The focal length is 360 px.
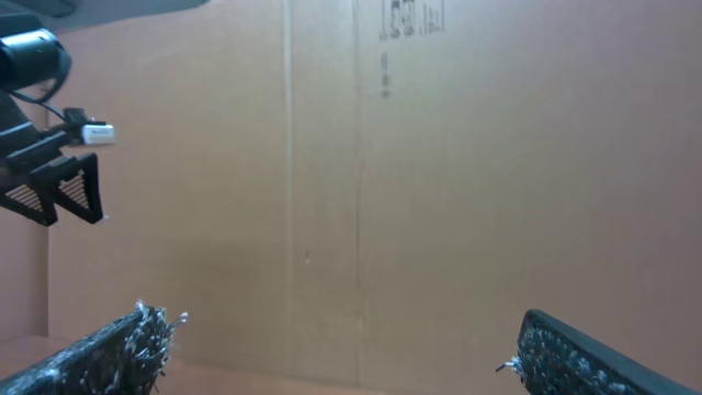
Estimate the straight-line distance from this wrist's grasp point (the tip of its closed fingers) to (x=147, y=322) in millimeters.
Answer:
49

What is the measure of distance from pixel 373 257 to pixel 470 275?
161 mm

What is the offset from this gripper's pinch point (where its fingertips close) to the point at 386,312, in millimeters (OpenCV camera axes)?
(67, 166, 520)

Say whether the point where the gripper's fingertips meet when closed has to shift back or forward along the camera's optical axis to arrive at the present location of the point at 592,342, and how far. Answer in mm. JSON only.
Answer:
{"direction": "back", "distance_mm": 22}

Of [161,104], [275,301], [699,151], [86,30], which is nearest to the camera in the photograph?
[699,151]

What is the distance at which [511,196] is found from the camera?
1.812ft

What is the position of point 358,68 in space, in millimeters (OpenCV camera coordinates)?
(18, -225, 627)

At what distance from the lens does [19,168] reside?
354 mm

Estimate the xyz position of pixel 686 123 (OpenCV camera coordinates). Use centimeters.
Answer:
(46.2, -9.9, 48.2)

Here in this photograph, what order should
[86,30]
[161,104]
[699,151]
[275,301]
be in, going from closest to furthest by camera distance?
1. [699,151]
2. [275,301]
3. [161,104]
4. [86,30]

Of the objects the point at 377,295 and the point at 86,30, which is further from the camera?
the point at 86,30

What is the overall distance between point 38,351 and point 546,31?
1.222 meters

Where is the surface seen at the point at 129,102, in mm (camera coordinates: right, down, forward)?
(-488, -209, 792)

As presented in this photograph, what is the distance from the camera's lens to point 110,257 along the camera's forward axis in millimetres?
813

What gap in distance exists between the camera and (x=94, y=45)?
2.715 feet

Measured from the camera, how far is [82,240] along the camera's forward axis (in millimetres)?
841

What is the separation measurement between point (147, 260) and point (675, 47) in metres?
0.997

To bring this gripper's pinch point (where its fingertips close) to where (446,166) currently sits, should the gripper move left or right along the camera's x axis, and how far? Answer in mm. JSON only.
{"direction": "right", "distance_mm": 162}

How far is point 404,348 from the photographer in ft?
1.987

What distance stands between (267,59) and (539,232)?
1.861 ft

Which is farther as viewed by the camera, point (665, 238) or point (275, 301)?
point (275, 301)

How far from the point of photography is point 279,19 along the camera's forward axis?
0.677 m

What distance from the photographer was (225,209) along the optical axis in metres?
0.714

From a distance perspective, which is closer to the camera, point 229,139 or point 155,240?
point 229,139

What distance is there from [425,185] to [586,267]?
0.870 feet

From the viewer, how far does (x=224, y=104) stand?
0.714m

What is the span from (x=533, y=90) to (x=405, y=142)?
0.685ft
